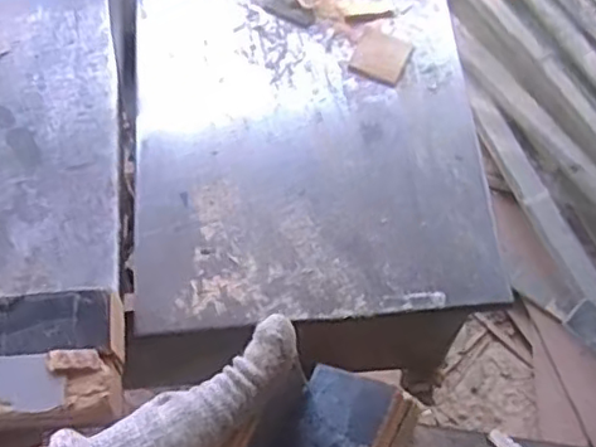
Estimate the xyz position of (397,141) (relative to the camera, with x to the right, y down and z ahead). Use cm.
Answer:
(11.4, -9.2, 85.0)

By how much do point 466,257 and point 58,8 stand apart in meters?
0.590

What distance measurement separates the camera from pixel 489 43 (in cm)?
161.0

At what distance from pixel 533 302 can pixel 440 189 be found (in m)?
0.720

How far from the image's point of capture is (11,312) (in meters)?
0.704

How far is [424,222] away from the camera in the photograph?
2.607ft

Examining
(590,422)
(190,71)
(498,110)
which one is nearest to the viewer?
(190,71)

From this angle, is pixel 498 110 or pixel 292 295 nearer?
pixel 292 295

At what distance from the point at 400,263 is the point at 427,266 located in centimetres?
2.9

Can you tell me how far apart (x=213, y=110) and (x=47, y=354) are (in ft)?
1.154

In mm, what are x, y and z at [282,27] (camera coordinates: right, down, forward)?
(-19, -239, 927)

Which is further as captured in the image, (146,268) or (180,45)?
(180,45)

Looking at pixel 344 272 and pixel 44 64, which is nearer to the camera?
pixel 344 272

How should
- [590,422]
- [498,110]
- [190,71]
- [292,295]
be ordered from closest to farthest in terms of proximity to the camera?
[292,295]
[190,71]
[590,422]
[498,110]

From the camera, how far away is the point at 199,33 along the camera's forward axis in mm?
927

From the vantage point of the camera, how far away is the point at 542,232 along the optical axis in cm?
145.7

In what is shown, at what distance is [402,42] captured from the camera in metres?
0.906

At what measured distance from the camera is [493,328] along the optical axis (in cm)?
147.1

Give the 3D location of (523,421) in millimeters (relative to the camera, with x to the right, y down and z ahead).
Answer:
(437, 383, 1392)

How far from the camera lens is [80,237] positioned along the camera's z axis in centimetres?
80.4

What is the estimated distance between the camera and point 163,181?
32.90 inches

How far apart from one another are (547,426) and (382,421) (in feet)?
3.710

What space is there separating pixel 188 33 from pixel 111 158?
193 millimetres
